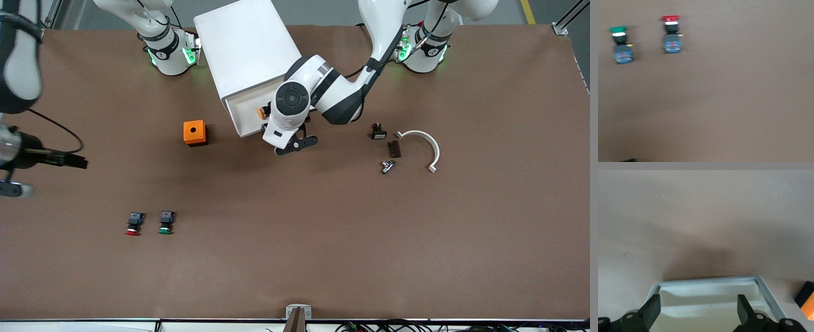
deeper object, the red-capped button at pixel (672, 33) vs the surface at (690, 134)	The surface at (690, 134).
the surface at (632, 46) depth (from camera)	18.3 inches.
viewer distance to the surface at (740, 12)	18.7 inches.
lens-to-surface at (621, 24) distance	17.8 inches.
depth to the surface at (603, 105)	19.1 inches.
